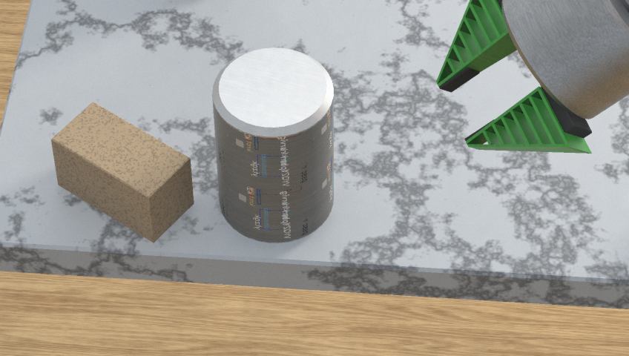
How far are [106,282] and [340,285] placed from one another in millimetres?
1154

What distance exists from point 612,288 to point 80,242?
339 mm

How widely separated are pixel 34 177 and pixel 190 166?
115 mm

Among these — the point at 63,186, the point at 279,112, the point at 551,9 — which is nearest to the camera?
the point at 551,9

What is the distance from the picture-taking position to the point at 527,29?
39.02 inches

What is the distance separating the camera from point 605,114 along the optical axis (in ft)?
4.606

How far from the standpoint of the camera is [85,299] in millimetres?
2447

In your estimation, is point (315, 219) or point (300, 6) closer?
point (315, 219)

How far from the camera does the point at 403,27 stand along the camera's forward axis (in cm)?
145.8

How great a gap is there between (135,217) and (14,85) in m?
0.159

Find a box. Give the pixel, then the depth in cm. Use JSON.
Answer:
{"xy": [123, 171], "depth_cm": 131.3}

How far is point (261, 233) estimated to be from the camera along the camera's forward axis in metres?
1.324

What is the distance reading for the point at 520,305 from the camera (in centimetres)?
243.6

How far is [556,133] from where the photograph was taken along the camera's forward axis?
1.015 metres

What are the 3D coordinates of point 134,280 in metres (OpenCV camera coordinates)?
(-0.212, 0.121, 2.464)

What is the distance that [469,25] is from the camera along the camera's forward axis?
1.040m

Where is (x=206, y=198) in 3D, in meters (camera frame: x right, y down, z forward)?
(-0.070, 0.013, 1.359)

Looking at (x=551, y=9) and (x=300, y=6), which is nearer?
(x=551, y=9)
